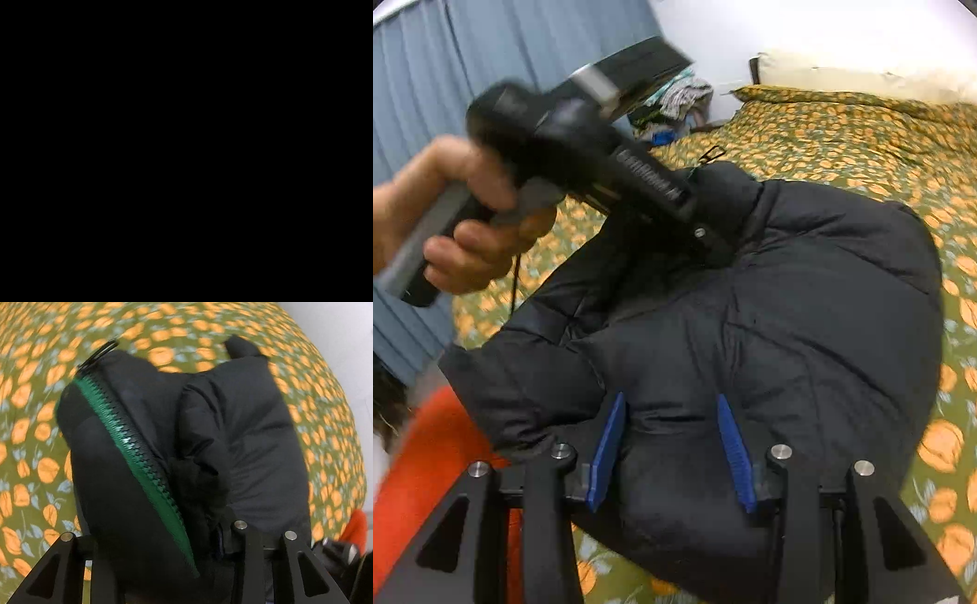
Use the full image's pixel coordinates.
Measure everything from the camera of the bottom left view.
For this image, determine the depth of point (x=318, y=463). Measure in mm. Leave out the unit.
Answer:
326
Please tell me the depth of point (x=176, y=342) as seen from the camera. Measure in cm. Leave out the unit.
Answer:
28.2
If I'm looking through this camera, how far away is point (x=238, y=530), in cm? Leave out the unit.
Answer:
7.6
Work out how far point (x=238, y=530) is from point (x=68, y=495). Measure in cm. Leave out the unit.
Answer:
19.6
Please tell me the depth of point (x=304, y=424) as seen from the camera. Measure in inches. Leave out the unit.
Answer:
13.4
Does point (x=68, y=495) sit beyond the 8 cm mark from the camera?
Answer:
Yes.
